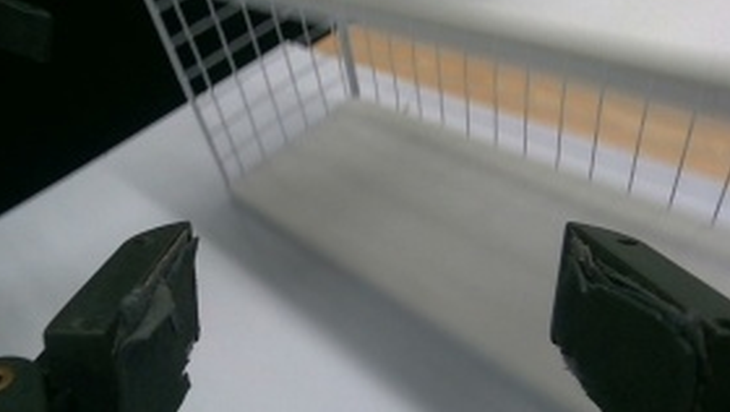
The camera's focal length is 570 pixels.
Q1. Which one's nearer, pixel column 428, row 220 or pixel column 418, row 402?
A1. Pixel column 418, row 402.

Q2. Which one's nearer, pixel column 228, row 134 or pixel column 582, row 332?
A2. Pixel column 582, row 332.

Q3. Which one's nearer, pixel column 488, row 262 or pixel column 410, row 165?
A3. Pixel column 488, row 262.

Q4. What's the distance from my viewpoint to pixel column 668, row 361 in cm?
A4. Approximately 7.3 centimeters.

